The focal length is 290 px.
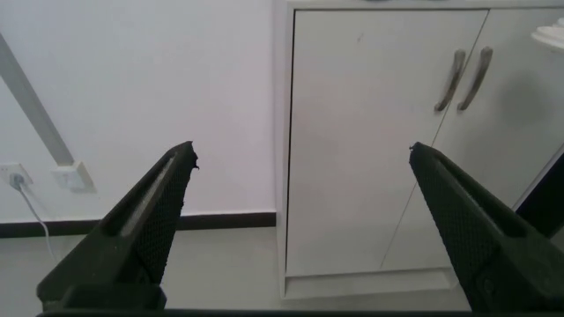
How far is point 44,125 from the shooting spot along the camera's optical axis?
518mm

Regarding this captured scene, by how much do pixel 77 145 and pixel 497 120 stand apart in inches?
27.64

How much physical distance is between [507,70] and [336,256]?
376 millimetres

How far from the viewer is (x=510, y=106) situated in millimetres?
349

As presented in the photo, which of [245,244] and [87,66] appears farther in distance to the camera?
[245,244]

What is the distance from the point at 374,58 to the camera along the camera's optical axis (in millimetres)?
292

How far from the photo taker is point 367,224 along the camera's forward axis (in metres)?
0.468

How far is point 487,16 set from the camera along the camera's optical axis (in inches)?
11.03

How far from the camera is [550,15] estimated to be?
0.940 feet

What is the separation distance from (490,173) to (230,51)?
0.443 m

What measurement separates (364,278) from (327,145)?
0.440 meters

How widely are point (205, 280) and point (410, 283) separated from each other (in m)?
0.469

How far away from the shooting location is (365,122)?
34.0 centimetres

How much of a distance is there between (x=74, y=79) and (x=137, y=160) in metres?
0.184

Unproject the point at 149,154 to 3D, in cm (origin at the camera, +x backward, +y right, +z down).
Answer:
(-59.0, -27.0, -1.6)

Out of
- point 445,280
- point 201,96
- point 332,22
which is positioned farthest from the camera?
point 445,280

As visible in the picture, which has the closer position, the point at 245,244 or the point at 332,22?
the point at 332,22

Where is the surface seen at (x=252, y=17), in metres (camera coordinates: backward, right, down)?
(-0.451, -0.045, -0.228)

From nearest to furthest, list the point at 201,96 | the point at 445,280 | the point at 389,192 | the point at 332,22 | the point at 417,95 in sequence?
the point at 332,22
the point at 417,95
the point at 389,192
the point at 201,96
the point at 445,280

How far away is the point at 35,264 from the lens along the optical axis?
0.659 meters

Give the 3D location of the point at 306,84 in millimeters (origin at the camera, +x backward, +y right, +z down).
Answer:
(-300, 26, -81)

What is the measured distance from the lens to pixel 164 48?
18.44 inches

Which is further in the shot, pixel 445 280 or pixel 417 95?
pixel 445 280
